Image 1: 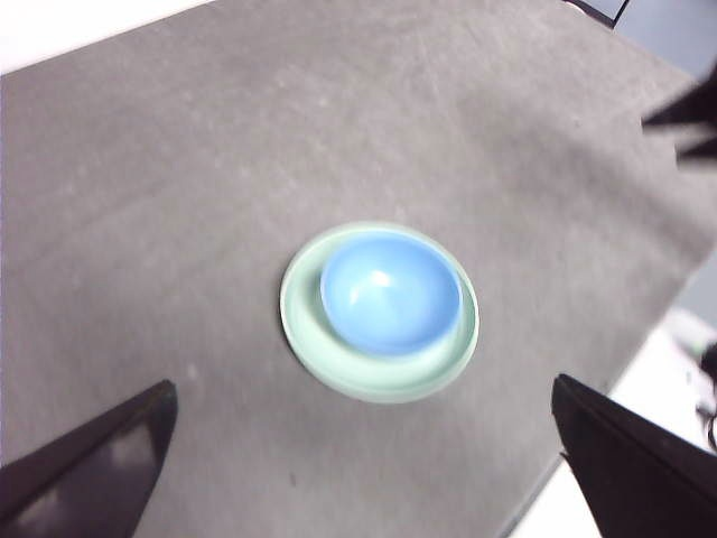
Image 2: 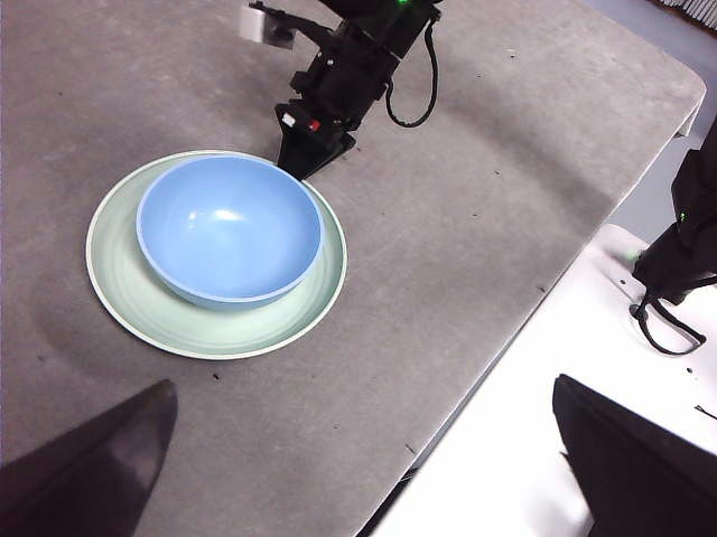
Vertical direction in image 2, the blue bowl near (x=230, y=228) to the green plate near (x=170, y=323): down.
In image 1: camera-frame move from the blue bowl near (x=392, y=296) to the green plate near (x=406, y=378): 0.011 metres right, 0.076 metres down and 0.052 metres back
